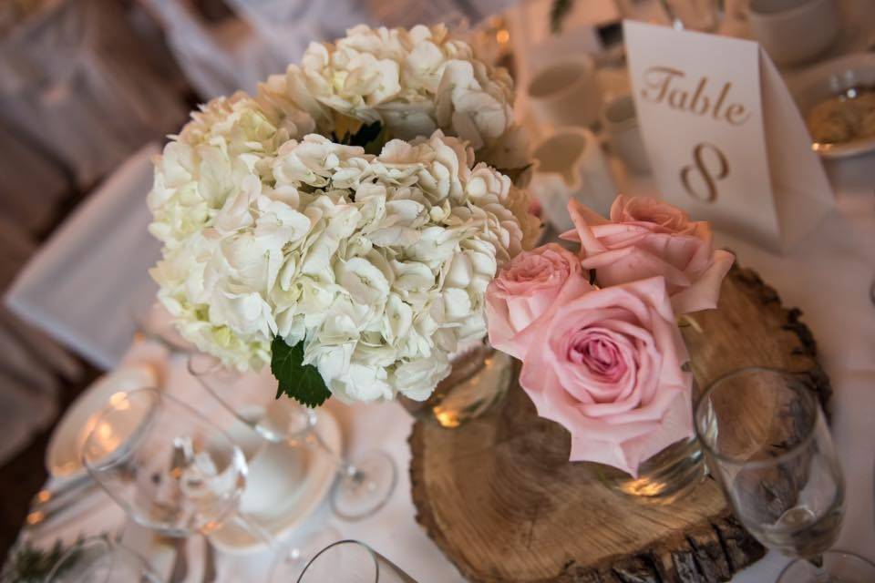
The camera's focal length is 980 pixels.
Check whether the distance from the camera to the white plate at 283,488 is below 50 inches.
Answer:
Yep
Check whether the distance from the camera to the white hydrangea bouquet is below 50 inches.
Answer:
Yep
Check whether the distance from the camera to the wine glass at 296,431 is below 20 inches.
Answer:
Nope
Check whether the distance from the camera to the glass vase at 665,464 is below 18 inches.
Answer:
Nope
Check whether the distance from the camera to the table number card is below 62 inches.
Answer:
Yep
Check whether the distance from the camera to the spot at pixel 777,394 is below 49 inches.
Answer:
Yep
